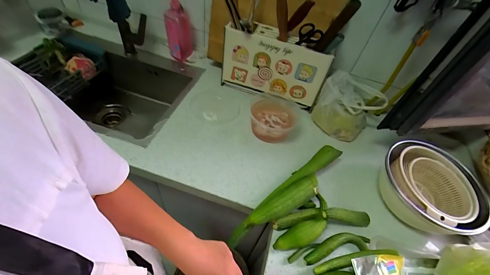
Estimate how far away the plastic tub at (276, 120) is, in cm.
78.1
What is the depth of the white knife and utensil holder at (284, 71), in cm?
82.4
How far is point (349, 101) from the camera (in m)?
0.740
